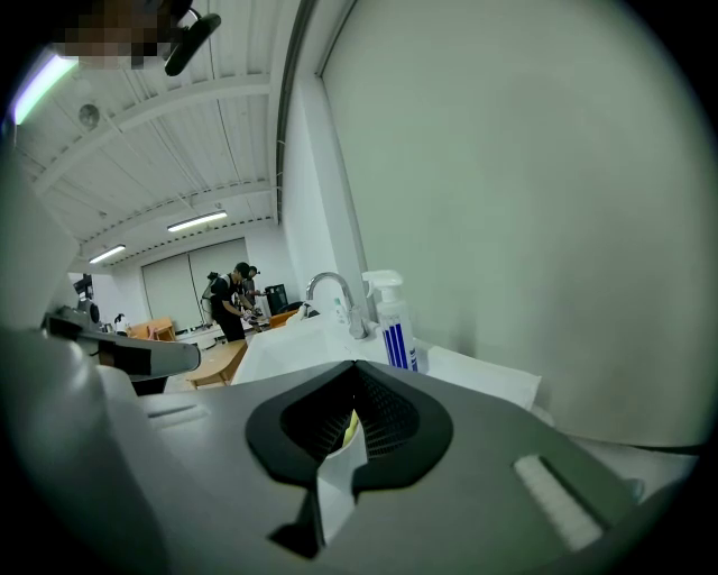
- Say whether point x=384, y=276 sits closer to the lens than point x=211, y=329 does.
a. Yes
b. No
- a
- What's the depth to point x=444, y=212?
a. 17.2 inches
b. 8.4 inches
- a
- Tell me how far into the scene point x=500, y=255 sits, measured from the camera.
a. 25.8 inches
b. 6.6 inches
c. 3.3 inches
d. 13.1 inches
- d
